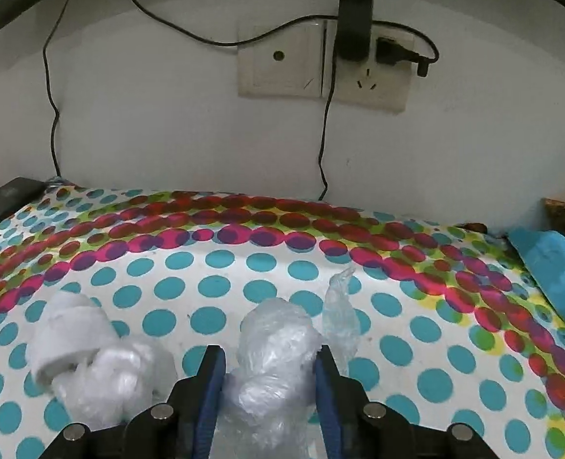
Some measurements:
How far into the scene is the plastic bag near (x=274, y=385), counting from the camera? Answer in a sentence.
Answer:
The z-distance from the camera to the plastic bag near (x=274, y=385) is 9.8cm.
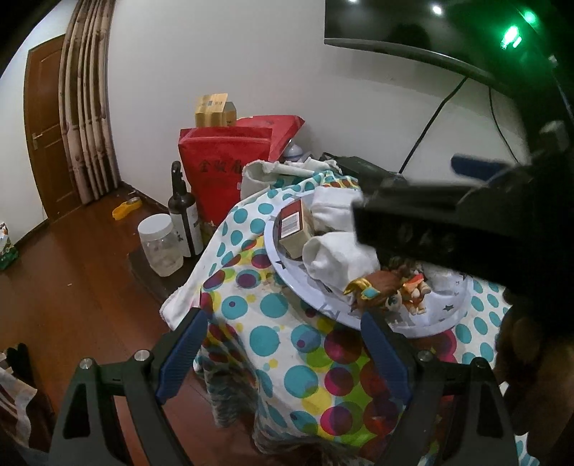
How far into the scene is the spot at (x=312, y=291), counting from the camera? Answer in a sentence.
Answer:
The z-distance from the camera to the spot at (x=312, y=291) is 19.6cm.
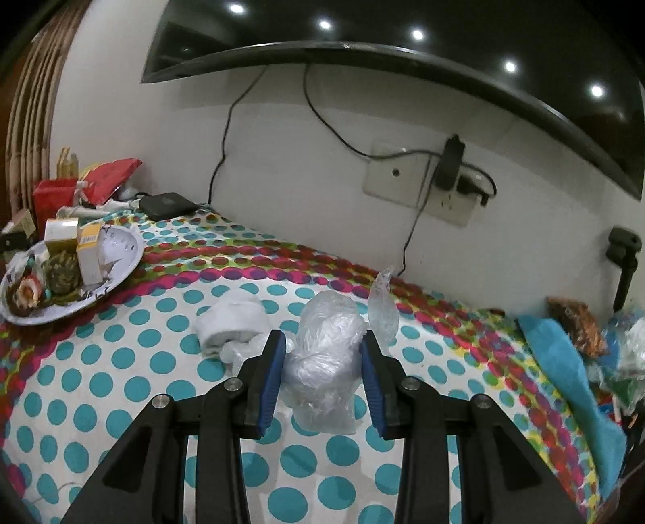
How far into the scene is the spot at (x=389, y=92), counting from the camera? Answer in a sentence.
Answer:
The z-distance from the camera to the spot at (x=389, y=92) is 28.9cm.
